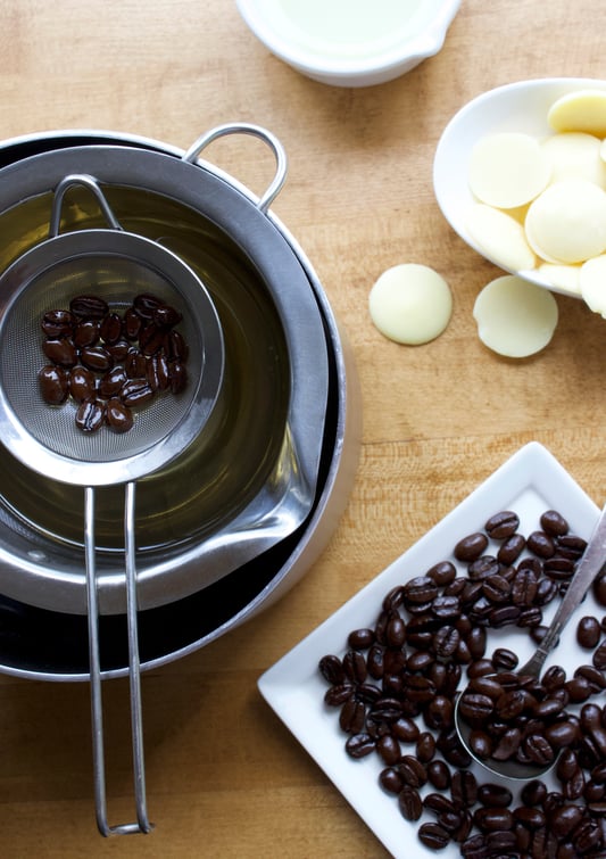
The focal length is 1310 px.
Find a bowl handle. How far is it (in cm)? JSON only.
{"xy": [256, 133], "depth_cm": 41.3}
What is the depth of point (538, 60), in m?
0.498
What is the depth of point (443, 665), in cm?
49.3
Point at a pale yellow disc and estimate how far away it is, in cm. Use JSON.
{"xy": [411, 304], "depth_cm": 49.6}
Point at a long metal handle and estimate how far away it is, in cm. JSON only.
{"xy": [132, 669], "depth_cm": 39.2}
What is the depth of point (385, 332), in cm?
50.0
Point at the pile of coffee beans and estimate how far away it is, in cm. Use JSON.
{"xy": [111, 358], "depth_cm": 45.8}
